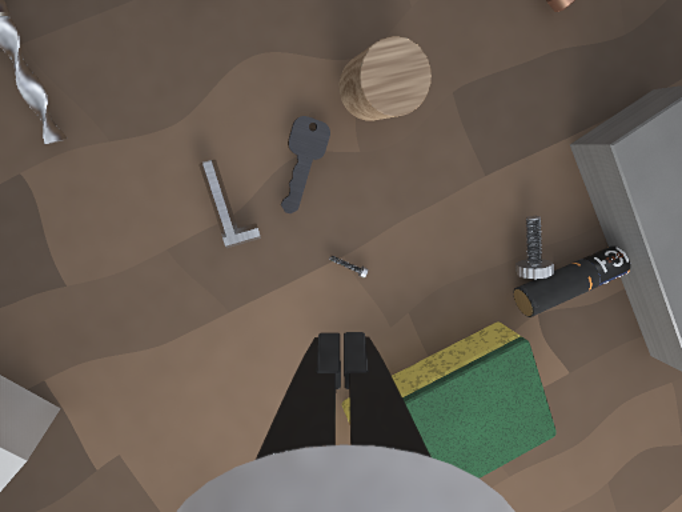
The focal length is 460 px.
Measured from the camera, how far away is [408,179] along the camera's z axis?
238mm

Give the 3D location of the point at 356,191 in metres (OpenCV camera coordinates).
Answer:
(0.008, -0.033, 0.233)

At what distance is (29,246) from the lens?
204 mm

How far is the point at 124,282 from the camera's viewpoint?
217mm

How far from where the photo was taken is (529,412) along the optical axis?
25.5 cm

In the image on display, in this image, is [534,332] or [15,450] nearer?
[15,450]

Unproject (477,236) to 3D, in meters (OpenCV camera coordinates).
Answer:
(0.076, -0.011, 0.255)

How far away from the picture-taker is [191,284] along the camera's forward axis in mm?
225

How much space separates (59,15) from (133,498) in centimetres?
23.4

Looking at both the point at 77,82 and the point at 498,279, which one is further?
the point at 498,279

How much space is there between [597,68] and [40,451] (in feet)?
1.15

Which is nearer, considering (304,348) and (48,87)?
(48,87)

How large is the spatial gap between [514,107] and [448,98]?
3.9cm

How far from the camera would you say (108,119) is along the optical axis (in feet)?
0.66

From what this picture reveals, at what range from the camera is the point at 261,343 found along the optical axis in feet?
0.79

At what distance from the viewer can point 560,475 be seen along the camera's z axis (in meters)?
0.31

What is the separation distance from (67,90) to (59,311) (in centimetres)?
9.9
